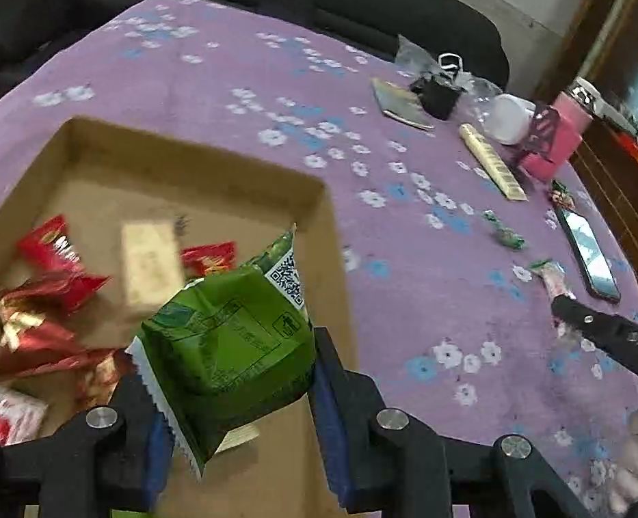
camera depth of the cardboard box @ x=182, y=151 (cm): 28.3
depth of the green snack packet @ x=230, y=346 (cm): 8.3
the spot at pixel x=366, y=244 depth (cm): 34.5
